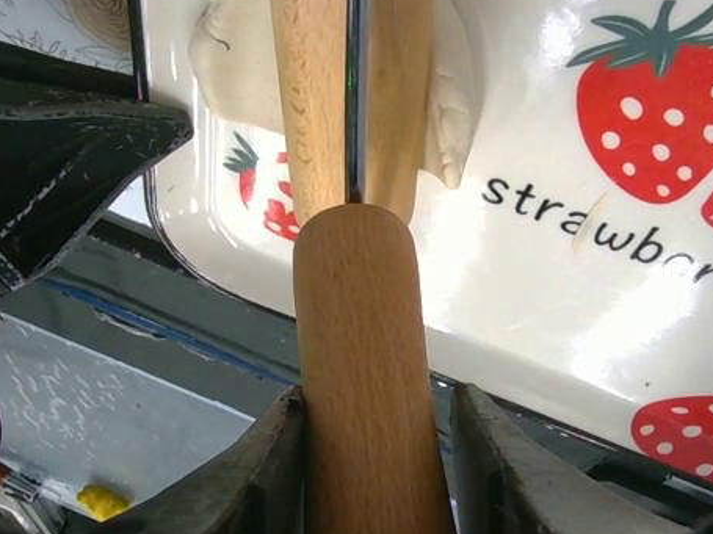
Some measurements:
(1) 4 inches: is the dough at (231, 38) farther than that from the camera?
[A] Yes [B] No
Solution: A
(2) How far does the camera sit from the spot at pixel (467, 461)?
[A] 4.8 inches [B] 2.7 inches
Solution: A
(3) Does the spot at pixel (450, 267) appear deeper in the image than the spot at pixel (560, 47)?
[A] No [B] Yes
Solution: B
(4) Tell me how far into the scene the spot at pixel (259, 188) sits, measured from the camera.
[A] 109.7 inches [B] 23.1 inches [C] 50.4 inches [D] 10.6 inches
Solution: D
